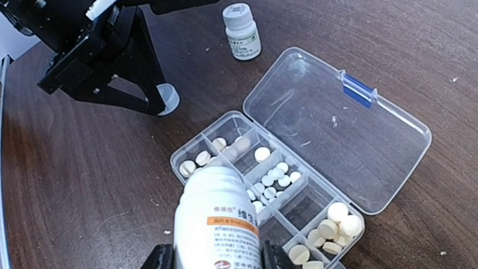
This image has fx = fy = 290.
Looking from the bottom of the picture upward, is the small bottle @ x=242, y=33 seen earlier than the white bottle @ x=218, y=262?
no

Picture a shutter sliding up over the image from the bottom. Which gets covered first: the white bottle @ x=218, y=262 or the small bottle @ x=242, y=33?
the white bottle

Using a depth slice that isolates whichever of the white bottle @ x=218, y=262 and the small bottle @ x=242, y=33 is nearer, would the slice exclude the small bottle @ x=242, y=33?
yes

